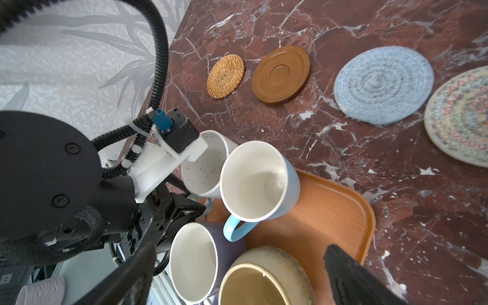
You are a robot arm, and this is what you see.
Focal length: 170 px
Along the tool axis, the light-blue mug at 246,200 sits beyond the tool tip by 10.2 centimetres.
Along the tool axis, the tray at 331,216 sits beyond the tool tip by 10.6 centimetres.
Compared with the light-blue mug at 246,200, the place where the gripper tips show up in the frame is lower.
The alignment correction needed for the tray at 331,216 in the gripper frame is 12.7 centimetres to the right and 8.6 centimetres down.
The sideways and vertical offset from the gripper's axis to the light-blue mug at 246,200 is 1.3 centimetres to the right and 5.6 centimetres down.
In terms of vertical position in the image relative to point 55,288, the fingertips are further up.
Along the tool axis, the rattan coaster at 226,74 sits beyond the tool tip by 37.8 centimetres.
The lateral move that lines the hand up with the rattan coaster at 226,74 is 2.1 centimetres to the left.
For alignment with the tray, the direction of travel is right.
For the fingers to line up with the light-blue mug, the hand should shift 1.3 centimetres to the right.
